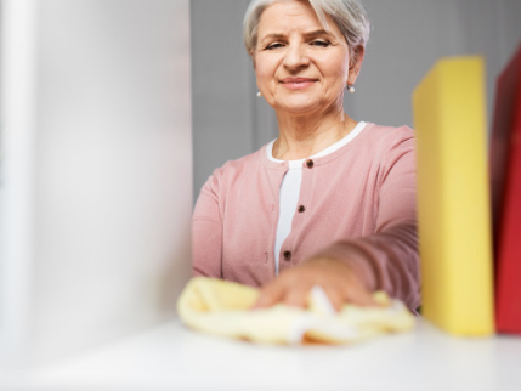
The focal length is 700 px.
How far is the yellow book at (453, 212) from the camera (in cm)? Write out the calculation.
Edges: (450, 56), (460, 335)
Actual span ≈ 24.5 cm
Span in pixels = √((460 − 450)² + (335 − 56)²) = 279 px
Depth = focal length × actual span ÷ span in pixels = 700 × 24.5 ÷ 279 = 61.5 cm
